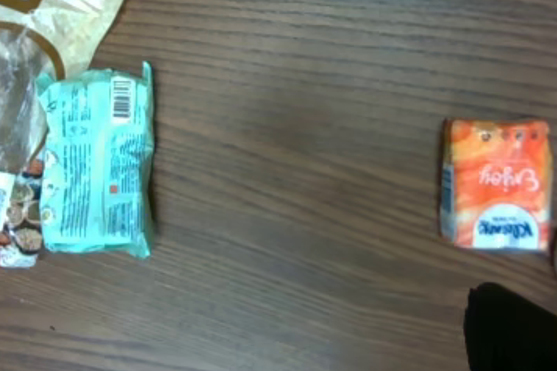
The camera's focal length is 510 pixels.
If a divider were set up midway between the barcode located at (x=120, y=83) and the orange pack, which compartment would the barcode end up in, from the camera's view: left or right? left
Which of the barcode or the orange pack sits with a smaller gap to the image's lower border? the orange pack
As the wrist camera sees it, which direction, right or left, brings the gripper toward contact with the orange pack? right
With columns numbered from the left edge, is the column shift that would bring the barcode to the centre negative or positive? positive
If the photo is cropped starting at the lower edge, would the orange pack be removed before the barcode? yes
